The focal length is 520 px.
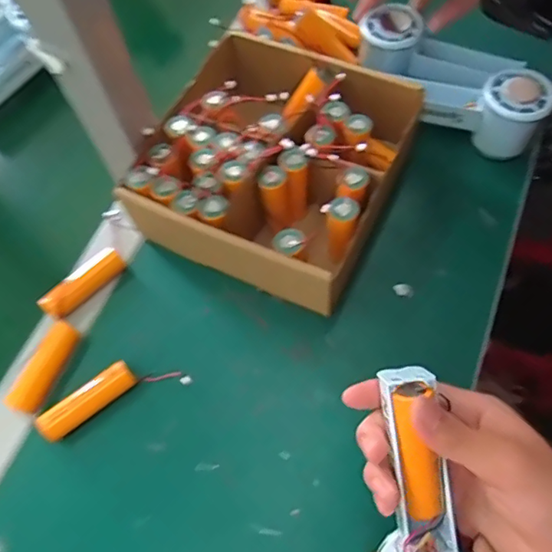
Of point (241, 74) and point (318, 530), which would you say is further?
point (241, 74)

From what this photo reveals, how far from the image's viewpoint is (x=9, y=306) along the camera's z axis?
1016 millimetres

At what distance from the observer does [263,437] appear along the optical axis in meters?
0.38

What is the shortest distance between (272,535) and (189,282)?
202 mm

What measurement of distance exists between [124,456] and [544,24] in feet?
1.39

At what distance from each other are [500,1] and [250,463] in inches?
15.03

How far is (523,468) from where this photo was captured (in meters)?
0.25

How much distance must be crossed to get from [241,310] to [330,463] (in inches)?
5.26

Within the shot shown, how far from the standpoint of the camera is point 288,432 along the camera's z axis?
384 millimetres

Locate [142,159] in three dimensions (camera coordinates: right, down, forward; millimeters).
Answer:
(-104, -91, 410)

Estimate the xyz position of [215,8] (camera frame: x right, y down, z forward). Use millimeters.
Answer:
(-126, -562, 1097)

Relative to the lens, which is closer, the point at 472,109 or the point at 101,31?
the point at 101,31

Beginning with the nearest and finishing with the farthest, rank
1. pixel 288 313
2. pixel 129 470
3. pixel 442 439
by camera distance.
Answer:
pixel 442 439
pixel 129 470
pixel 288 313

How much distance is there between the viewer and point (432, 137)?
18.79 inches

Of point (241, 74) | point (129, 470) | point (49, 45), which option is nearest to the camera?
point (49, 45)

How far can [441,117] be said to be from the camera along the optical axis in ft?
1.55

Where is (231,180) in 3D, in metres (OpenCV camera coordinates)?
(-0.034, -0.073, 0.399)

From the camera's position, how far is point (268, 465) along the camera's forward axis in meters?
0.37

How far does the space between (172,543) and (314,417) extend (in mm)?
130

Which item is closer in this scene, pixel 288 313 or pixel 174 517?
pixel 174 517

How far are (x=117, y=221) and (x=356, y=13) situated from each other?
31.4 centimetres

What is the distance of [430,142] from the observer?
47.4cm

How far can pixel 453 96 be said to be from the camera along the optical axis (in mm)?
473
